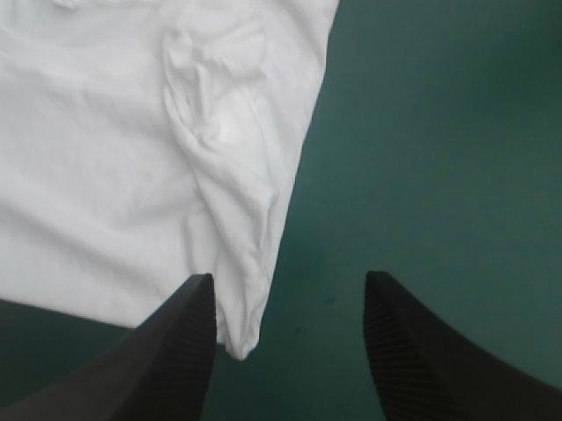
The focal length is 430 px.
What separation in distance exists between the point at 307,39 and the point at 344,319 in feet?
0.73

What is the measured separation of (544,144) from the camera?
0.35m

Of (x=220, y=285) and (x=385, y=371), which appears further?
(x=220, y=285)

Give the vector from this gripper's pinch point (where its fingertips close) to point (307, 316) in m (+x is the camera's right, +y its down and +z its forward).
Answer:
(0.019, 0.063, 0.205)

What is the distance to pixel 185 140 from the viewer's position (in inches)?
13.37

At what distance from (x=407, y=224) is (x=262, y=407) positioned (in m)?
0.17

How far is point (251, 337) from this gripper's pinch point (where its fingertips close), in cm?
20.6

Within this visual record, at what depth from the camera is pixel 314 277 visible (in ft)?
1.08

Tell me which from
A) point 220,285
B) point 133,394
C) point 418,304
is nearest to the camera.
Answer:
point 133,394

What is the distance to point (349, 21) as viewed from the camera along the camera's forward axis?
1.171 feet

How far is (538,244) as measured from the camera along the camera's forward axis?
1.114ft

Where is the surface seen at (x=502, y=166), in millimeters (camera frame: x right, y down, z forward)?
(176, -19, 345)

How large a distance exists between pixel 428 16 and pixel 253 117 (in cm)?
16.8

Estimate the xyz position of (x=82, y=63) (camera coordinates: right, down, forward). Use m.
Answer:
(-0.153, -0.098, 0.340)

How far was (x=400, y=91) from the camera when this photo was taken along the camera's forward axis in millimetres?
350

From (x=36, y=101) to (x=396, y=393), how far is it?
0.34 meters

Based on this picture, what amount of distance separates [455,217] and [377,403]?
0.498 feet

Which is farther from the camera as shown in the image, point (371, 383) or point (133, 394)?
point (371, 383)

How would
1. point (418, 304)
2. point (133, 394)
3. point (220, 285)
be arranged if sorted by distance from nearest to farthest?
1. point (133, 394)
2. point (418, 304)
3. point (220, 285)

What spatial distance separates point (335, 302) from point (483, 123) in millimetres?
185

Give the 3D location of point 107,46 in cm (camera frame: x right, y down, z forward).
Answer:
(-13.6, -11.3, 34.5)

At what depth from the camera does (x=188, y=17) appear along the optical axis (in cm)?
35.4

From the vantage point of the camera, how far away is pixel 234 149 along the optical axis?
340mm

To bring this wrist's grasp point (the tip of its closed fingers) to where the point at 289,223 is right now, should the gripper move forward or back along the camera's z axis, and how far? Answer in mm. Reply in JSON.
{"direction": "forward", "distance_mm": 213}

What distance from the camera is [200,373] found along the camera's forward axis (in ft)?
0.34

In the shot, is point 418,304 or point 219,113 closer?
point 418,304

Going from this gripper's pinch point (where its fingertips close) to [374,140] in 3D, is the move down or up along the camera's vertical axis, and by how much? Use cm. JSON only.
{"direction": "up", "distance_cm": 7.1}
